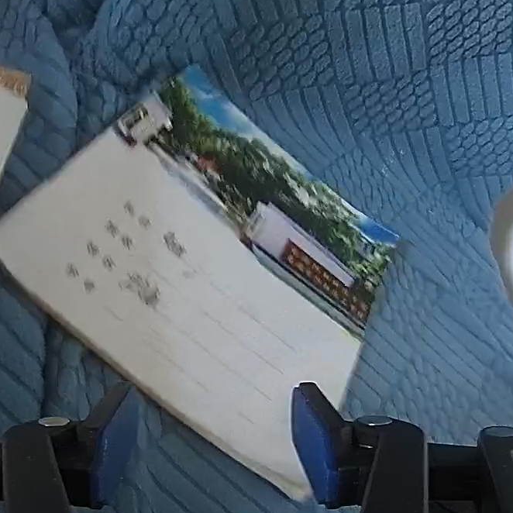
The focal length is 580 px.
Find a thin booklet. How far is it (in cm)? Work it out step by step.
Pixel: (185, 247)
Edges: (79, 153), (348, 379)
Span in pixels = √((348 − 79)² + (379 − 153)²) = 351 px
Actual span ≈ 17.4 cm
Depth = focal length × actual span ÷ span in pixels = 580 × 17.4 ÷ 351 = 28.8 cm
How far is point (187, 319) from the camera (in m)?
0.257
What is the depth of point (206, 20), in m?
0.300
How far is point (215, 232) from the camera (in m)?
0.293
